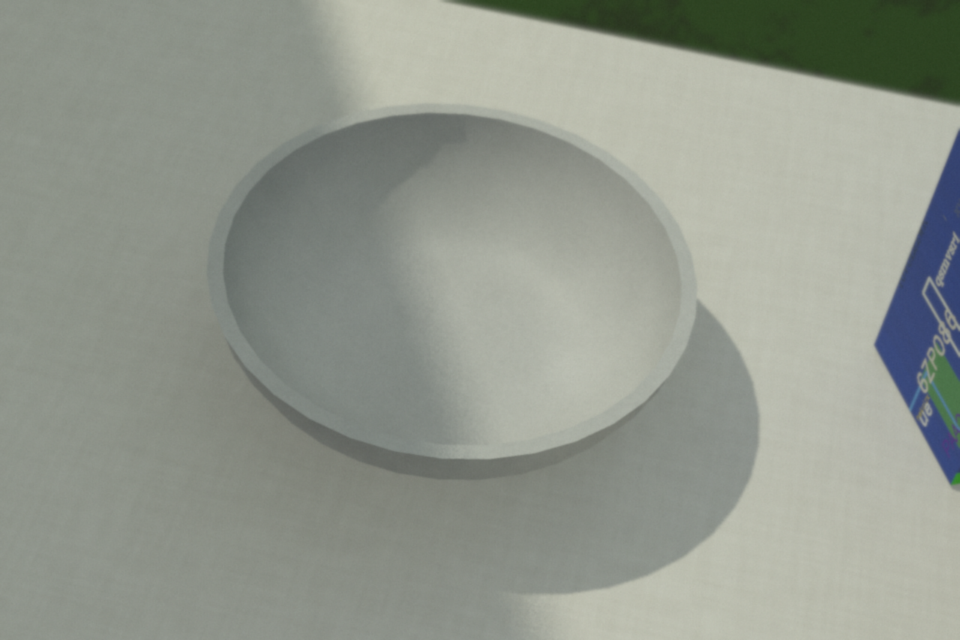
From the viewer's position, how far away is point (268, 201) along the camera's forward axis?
0.334 m

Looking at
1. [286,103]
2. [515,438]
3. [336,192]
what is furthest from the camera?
[286,103]

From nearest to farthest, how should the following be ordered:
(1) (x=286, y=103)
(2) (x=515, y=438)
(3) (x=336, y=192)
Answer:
(2) (x=515, y=438), (3) (x=336, y=192), (1) (x=286, y=103)

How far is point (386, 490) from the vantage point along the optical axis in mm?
317

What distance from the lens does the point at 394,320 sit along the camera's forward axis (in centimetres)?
34.0

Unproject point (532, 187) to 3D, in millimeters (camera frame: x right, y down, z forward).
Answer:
(11, -28, 352)

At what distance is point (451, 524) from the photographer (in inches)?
12.31

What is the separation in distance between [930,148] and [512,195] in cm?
10.9

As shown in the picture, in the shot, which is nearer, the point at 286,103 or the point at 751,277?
the point at 751,277

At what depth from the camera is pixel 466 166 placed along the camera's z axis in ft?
1.159

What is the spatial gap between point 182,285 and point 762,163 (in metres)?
0.136

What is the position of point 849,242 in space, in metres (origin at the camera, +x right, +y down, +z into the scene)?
(0.082, -0.017, 0.373)

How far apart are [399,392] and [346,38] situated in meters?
0.114

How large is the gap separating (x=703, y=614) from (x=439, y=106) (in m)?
0.118

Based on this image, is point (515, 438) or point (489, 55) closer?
point (515, 438)

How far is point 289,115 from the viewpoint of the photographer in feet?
1.264

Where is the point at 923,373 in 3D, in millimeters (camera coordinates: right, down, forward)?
(87, 11, 333)

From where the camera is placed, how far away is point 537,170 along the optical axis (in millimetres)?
351

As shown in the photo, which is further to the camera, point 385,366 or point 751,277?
point 751,277

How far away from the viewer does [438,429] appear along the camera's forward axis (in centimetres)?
32.2

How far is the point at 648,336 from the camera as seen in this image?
32.6 centimetres

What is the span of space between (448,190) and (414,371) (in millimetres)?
44
